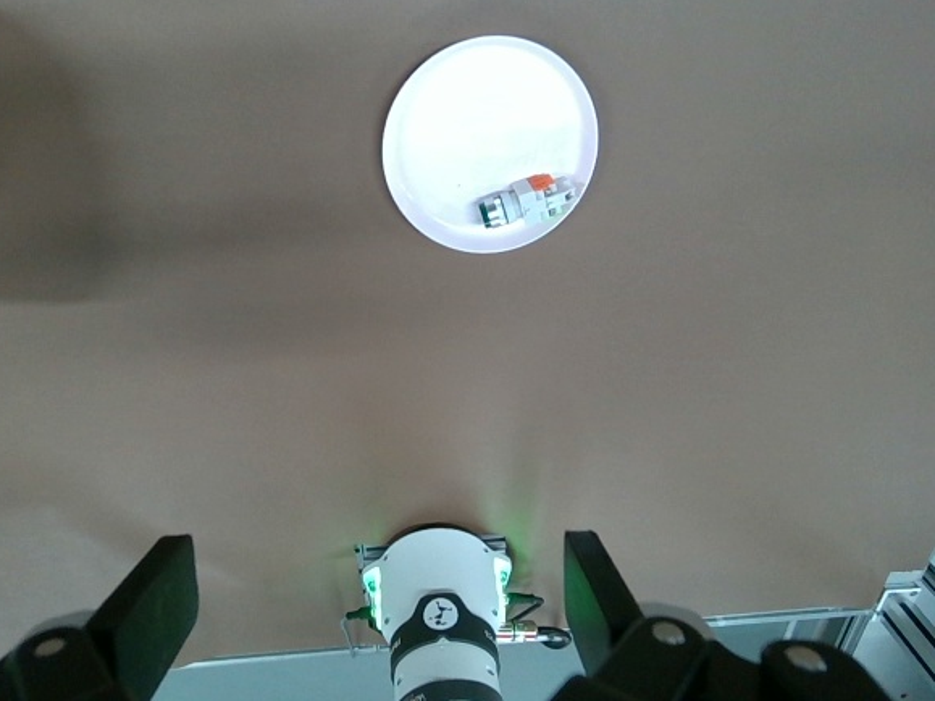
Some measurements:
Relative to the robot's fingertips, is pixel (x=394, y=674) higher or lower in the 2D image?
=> Lower
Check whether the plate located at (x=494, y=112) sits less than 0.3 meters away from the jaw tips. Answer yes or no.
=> No
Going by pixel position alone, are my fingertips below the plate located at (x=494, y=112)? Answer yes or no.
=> Yes
